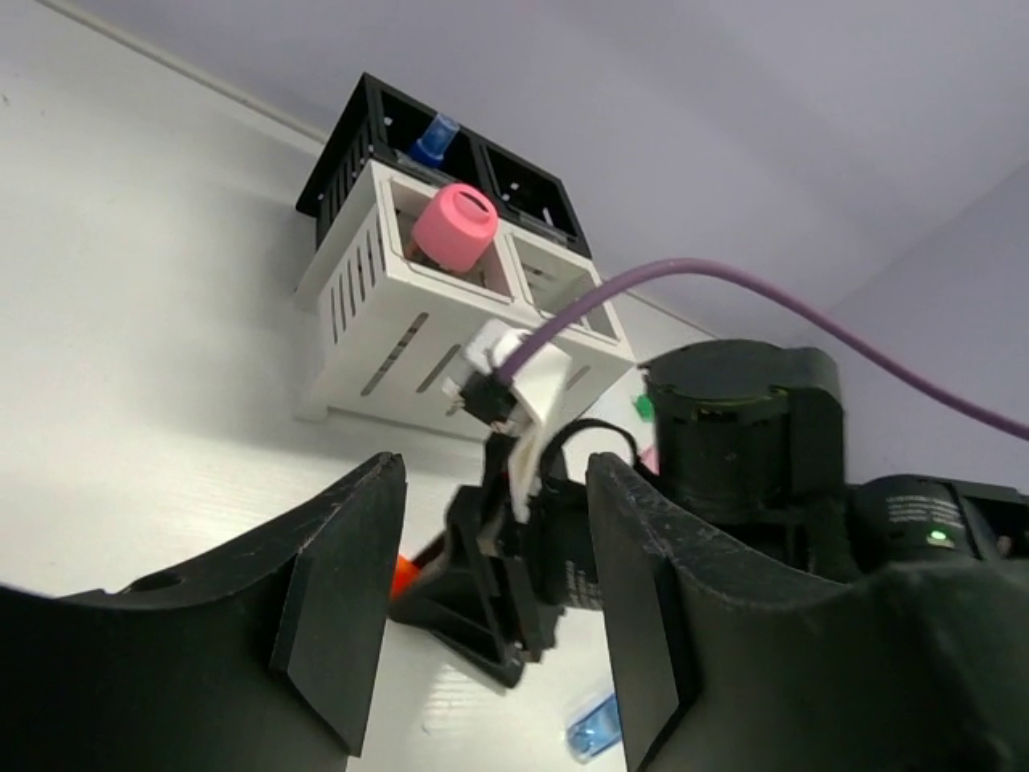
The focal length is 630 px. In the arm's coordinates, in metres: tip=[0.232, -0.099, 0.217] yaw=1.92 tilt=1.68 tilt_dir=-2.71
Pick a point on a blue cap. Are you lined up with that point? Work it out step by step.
Blue cap: at (426, 151)
Where the gripper would land, going straight down: (224, 730)
Gap right in the picture ≈ -0.015 m (measured parallel to the ground, though from here the point appears right of the landing spot)
Gap up in the picture ≈ 0.323 m
Picture right, in the arm's axes = (cos(yaw), sin(yaw)) = (cos(1.92), sin(1.92)) = (-0.342, 0.940)
Picture up, in the arm's axes = (-sin(yaw), cos(yaw)) = (-0.940, -0.342)
Move = gap right × picture right + gap up × picture up = -0.015 × (-0.342, 0.940) + 0.323 × (-0.940, -0.342) = (-0.298, -0.125) m
New position = tip + move = (0.232, -0.099) + (-0.298, -0.125) = (-0.066, -0.224) m
Distance to move = √((-0.298)² + (-0.125)²) = 0.323 m
Lined up (within 0.02 m)? 0.323 ≥ 0.02, so no
